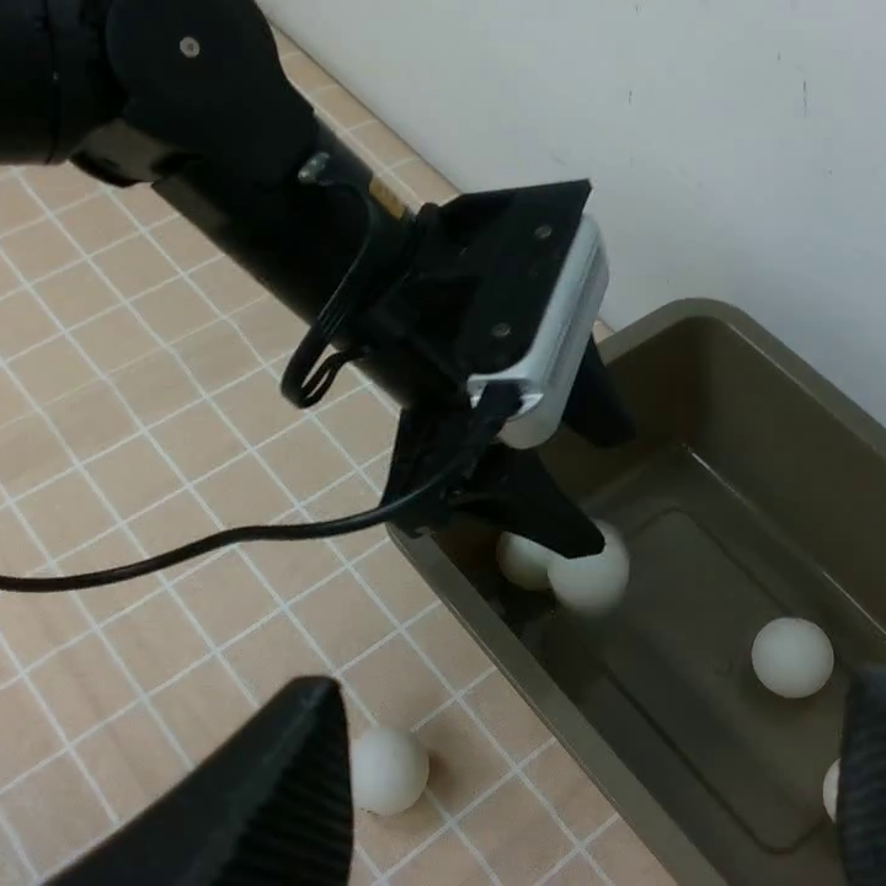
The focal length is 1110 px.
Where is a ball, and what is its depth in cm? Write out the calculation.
Location: (791, 650)
Edges: (755, 638), (828, 675)
Size in the image = √((828 − 755)² + (675 − 638)²) = 82 px
Actual size ≈ 4.0 cm
Depth = focal length × actual size / size in the image = 1110 × 4.0 / 82 = 54.1 cm
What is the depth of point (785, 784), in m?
0.548
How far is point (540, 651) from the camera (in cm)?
57.8
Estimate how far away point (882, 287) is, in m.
0.516
